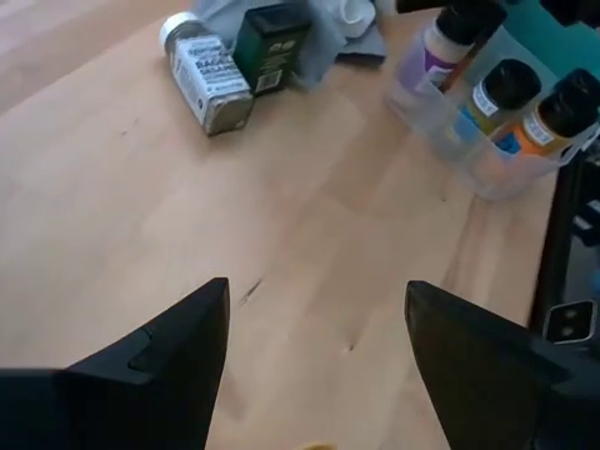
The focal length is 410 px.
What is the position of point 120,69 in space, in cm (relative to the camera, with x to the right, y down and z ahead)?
(-16.5, -14.3, 36.2)

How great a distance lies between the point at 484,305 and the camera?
0.386m

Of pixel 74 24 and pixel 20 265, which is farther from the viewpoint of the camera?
pixel 74 24

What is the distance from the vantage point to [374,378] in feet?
1.027

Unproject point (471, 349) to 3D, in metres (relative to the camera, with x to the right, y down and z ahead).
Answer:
(0.031, 0.023, 0.076)

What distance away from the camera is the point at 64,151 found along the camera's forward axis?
0.305 m

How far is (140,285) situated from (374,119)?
304 millimetres

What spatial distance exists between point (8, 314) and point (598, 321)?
1.445 ft

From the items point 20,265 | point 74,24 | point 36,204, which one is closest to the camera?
point 20,265

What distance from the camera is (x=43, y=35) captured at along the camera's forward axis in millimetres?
349

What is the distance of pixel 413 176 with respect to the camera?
43.1 cm

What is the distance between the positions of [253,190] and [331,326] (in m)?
0.132

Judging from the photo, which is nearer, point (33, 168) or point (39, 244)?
point (39, 244)

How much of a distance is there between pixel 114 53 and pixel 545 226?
48.7cm

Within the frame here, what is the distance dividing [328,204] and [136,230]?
0.169 metres

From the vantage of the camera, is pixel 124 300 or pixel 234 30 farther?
pixel 234 30

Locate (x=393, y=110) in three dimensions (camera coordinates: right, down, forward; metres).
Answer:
(0.105, -0.130, 0.468)

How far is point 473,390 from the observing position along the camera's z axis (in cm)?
7.6

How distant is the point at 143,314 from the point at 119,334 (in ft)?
0.065

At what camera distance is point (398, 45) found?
0.533 meters

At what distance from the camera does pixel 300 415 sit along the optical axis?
11.03 inches

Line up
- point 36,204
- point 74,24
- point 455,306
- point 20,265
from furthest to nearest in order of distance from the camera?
point 74,24
point 36,204
point 20,265
point 455,306

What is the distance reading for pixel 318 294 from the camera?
12.94 inches
